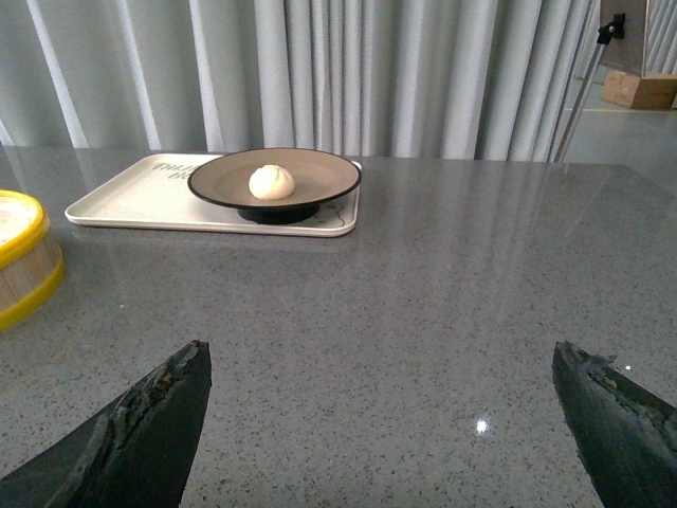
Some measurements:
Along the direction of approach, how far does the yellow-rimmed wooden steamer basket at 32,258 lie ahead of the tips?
Around 24.7 cm.

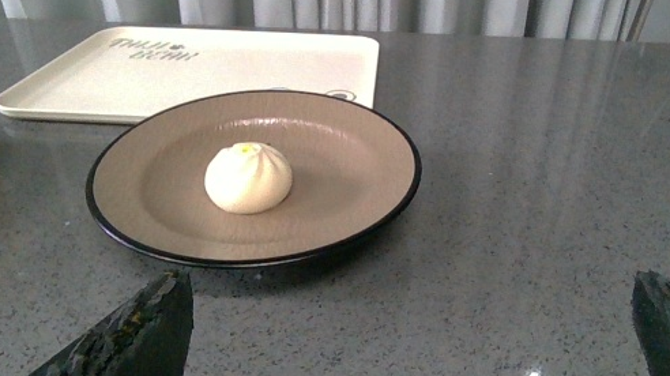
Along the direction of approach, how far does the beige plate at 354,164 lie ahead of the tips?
Around 27.1 cm.

